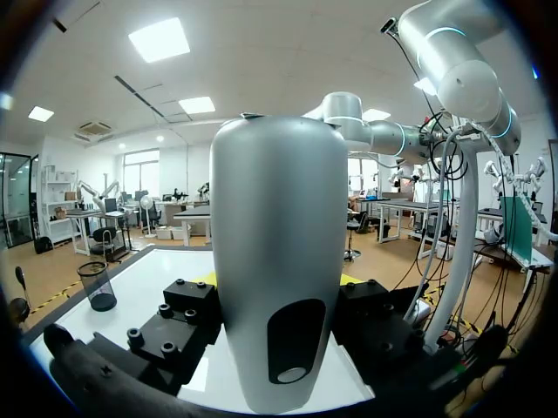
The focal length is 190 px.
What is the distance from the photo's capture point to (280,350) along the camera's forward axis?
0.063 m

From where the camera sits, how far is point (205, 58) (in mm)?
1584

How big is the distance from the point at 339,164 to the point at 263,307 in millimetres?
63

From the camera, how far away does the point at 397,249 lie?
253.3 cm

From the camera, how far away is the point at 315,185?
0.062 metres

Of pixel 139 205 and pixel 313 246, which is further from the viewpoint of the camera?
pixel 139 205

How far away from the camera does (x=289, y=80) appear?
2312mm

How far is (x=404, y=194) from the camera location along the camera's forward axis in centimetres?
472.6

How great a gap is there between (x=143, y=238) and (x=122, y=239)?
35.98 inches

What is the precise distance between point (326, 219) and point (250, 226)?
0.027 m

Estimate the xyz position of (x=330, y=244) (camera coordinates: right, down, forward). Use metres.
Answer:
(0.020, 0.016, 0.067)

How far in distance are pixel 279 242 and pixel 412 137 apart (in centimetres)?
66.3

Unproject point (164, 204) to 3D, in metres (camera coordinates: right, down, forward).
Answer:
(-2.669, 0.020, 3.740)

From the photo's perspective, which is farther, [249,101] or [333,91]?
[249,101]

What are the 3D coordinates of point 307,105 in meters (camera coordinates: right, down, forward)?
(0.568, -1.908, 3.212)

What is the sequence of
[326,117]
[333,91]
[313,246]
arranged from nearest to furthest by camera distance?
[313,246]
[326,117]
[333,91]

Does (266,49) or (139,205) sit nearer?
(266,49)

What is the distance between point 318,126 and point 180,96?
333.8 centimetres

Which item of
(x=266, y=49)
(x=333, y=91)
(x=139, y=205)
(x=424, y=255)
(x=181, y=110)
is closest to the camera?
(x=266, y=49)

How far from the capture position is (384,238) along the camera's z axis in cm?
301.6

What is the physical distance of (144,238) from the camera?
333.5cm

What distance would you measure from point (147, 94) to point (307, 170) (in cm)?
335.0

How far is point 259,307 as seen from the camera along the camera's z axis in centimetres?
6.4
